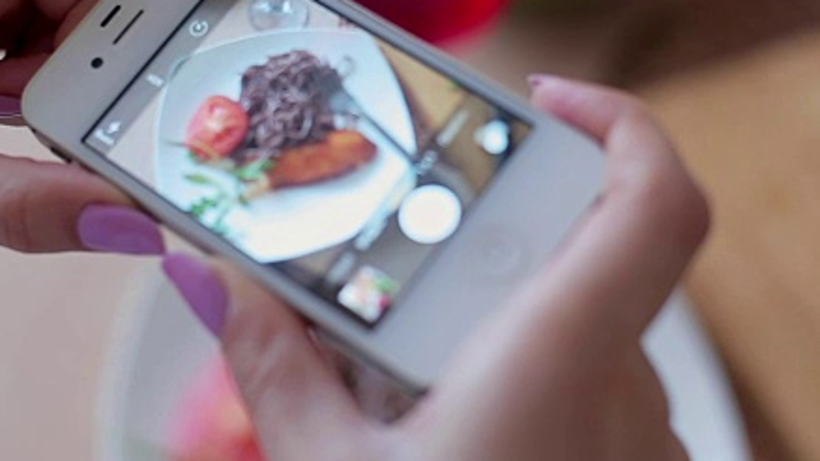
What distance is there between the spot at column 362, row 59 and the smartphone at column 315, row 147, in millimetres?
23
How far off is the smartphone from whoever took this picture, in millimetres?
460
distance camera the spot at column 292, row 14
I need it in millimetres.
474
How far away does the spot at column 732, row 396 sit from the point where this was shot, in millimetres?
608
